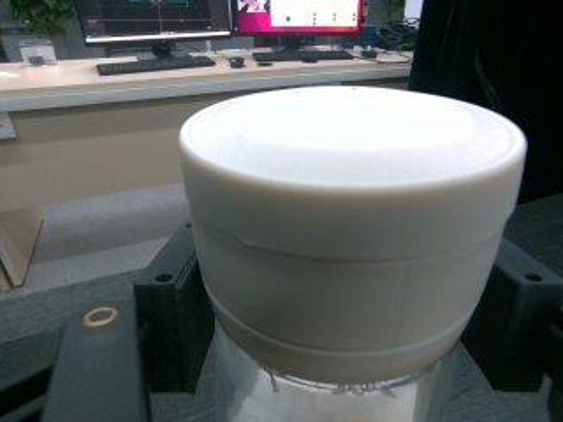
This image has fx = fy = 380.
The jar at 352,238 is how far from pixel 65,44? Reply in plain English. It comes to 415.2 centimeters.
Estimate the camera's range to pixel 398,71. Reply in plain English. Approximately 155.1 centimeters.
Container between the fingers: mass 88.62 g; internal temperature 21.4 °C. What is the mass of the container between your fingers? The container's mass is 88.62 g.
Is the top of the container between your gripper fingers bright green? No, it's white.
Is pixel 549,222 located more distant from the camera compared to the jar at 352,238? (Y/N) Y
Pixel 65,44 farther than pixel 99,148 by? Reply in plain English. Approximately 206.6 centimeters.
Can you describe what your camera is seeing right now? A clear container with a large white lid is right in front of me between dark gripper parts, with a desk holding monitors and keyboards in the background.
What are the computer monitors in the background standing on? On a desk.
